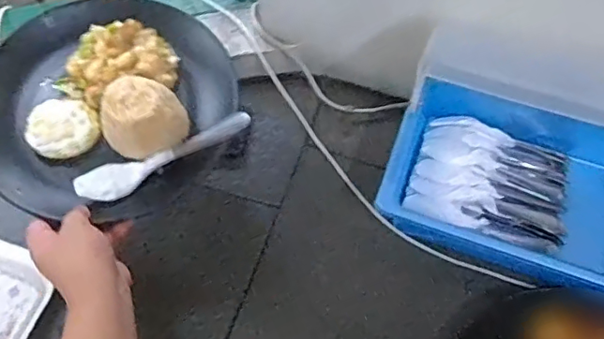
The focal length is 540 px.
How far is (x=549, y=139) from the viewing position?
669 millimetres

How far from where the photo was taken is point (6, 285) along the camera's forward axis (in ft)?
2.033

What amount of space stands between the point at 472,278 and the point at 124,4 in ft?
1.670

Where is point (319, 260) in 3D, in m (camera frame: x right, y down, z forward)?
(0.021, 0.105, 0.629)

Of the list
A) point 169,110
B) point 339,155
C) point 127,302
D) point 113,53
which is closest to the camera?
point 127,302

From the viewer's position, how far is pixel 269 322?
600 mm

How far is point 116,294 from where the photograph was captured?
475mm

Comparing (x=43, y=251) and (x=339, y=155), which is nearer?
(x=43, y=251)

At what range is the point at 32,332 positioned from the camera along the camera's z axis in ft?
1.900

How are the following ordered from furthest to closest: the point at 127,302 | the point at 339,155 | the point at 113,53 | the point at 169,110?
1. the point at 339,155
2. the point at 113,53
3. the point at 169,110
4. the point at 127,302

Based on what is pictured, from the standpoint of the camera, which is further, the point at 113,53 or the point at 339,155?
the point at 339,155

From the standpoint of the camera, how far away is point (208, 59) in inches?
24.19

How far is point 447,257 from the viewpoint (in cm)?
61.0

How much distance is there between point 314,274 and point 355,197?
4.16 inches

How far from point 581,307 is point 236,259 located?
368mm

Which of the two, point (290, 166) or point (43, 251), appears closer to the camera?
point (43, 251)

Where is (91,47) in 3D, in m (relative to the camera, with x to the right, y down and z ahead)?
(-0.241, -0.141, 0.619)

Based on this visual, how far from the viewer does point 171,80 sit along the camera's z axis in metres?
0.619

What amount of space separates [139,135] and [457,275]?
369 mm

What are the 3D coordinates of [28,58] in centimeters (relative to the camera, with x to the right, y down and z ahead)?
(-30.3, -12.4, 60.2)

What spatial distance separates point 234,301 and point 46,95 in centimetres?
30.6

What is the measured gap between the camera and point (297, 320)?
604 millimetres

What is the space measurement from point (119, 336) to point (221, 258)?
0.176m
